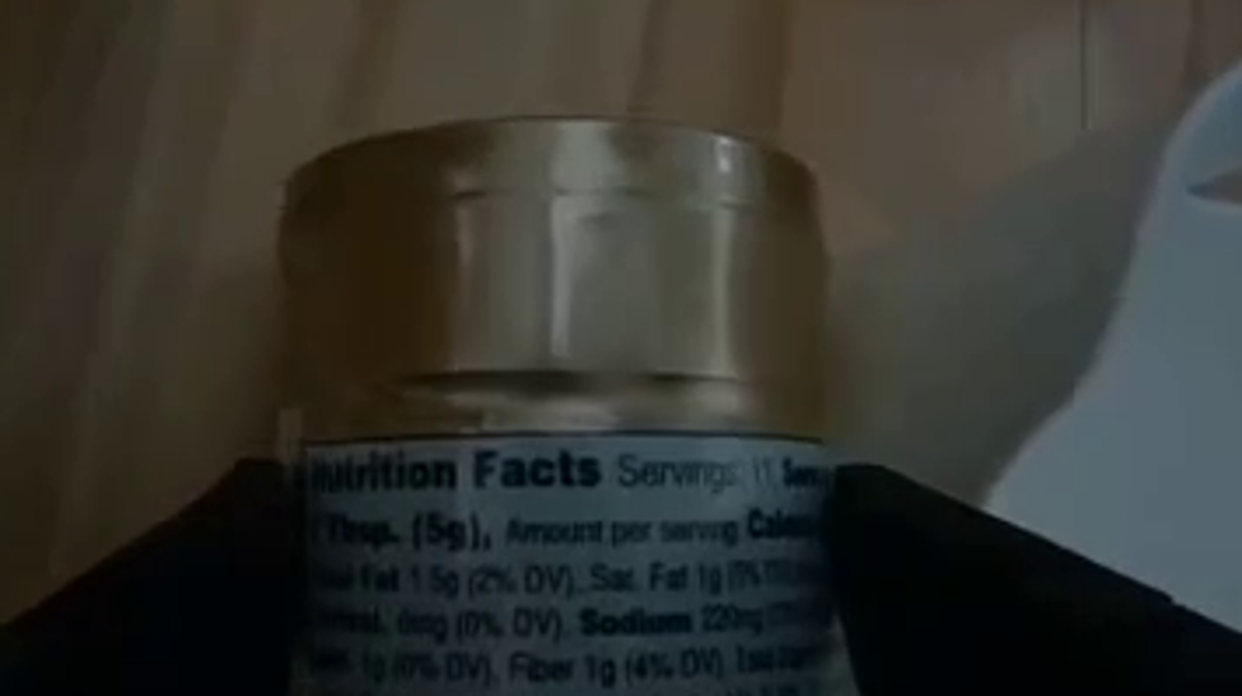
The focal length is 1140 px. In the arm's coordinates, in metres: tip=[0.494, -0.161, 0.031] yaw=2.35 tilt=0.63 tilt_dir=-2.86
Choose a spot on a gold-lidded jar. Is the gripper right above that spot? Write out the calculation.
Gold-lidded jar: pixel (561, 522)
Spot straight below the gripper: (577, 508)
Offset right in the image ≈ -0.009 m
Offset up in the image ≈ -0.001 m
Image right, in the arm's axes = (cos(yaw), sin(yaw)) = (cos(2.35), sin(2.35)) = (-0.703, 0.711)
Image up, in the arm's axes = (-sin(yaw), cos(yaw)) = (-0.711, -0.703)
Move = offset right × image right + offset up × image up = -0.009 × (-0.703, 0.711) + (-0.001) × (-0.711, -0.703) = (0.007, -0.006) m
Target = tip + move = (0.494, -0.161) + (0.007, -0.006) = (0.501, -0.167) m
Distance to move = √(0.007² + (-0.006)²) = 0.009 m
Lined up (within 0.02 m)? 0.009 < 0.02, so yes
